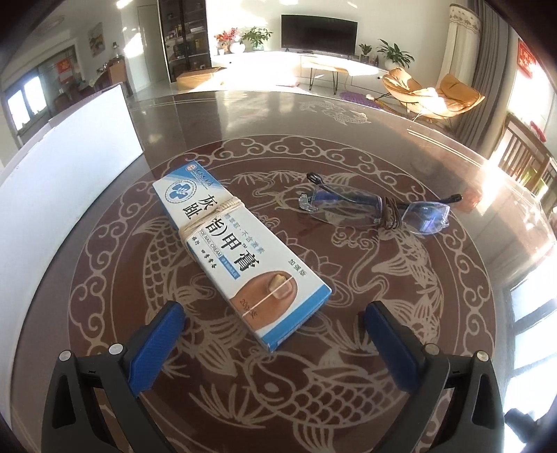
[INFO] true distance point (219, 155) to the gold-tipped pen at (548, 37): Gold-tipped pen not visible.
